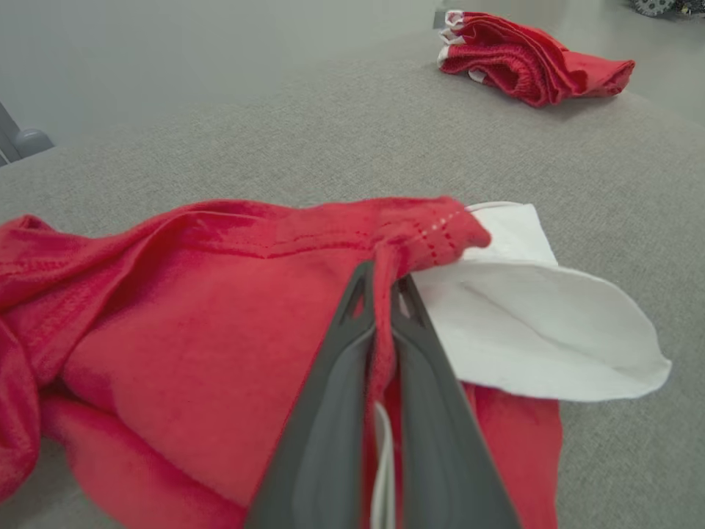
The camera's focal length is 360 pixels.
Roughly how much farther back than the point at (x=530, y=329) is the point at (x=223, y=138)? Report lengths in centimetres.
13.3

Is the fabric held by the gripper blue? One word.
Red

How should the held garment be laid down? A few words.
Lower it gently, then smooth it.

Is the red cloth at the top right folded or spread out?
It is folded into a compact bundle.

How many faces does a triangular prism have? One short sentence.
A triangular prism has five faces.

